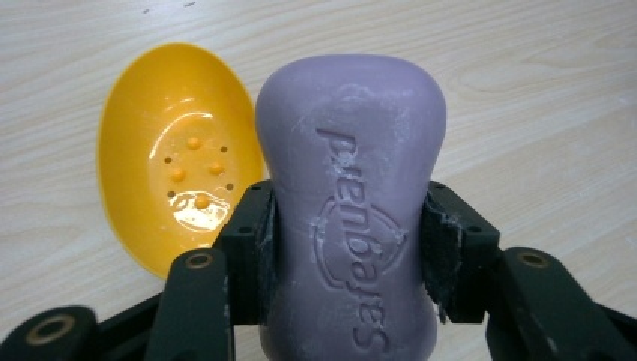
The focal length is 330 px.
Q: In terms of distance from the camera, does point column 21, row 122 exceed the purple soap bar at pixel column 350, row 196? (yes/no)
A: Yes.
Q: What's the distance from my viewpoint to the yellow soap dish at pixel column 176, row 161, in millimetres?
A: Roughly 185 millimetres.
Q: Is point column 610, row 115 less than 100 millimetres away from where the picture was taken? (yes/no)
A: No.
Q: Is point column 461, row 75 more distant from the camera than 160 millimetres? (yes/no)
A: Yes.
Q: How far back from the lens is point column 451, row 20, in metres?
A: Roughly 0.291 metres.
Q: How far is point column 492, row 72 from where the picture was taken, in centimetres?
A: Roughly 27.6 centimetres.
